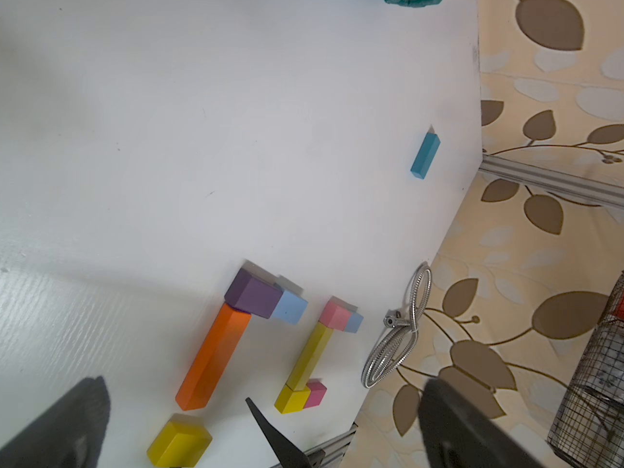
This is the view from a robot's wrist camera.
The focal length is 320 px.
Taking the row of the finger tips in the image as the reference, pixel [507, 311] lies above it.
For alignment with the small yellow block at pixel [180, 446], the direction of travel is left.
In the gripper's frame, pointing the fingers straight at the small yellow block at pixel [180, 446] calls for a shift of 7.4 cm to the left and 21.1 cm down.
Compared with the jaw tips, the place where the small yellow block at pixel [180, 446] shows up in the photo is lower.
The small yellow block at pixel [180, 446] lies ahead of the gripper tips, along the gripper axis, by 10.4 cm.
